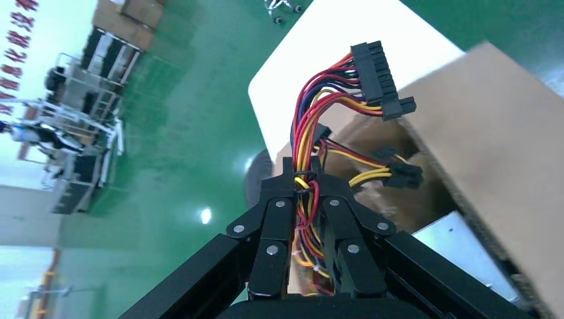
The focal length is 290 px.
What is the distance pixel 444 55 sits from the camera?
2.005 ft

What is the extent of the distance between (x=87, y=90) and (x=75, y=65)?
450 millimetres

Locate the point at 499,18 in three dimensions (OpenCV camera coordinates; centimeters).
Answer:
(88.0, -58.6, 116.3)

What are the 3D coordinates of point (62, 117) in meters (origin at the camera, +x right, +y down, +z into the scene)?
(-3.975, -0.816, 5.178)

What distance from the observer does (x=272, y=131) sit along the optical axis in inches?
42.70

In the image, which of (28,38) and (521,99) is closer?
(521,99)

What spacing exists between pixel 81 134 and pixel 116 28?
7.091 feet

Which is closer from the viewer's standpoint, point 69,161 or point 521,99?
point 521,99

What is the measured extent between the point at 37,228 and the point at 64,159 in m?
2.027

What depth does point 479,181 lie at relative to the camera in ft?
0.970

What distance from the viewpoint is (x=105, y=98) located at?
539.1 cm

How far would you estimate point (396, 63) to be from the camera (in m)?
0.704

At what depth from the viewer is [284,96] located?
1.062 metres

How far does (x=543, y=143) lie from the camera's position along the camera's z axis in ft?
0.959

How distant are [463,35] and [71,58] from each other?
5837 millimetres

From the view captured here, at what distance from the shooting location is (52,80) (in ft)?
16.003
